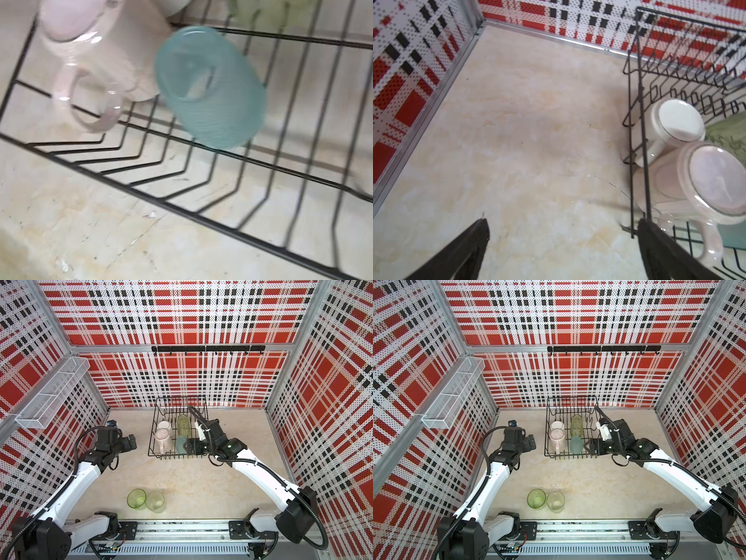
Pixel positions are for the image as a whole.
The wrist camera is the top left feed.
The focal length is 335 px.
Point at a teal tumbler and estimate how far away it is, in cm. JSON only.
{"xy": [211, 87], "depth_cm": 21.6}
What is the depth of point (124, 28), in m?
0.253
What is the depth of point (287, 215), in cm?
28.8
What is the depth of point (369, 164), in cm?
27.0
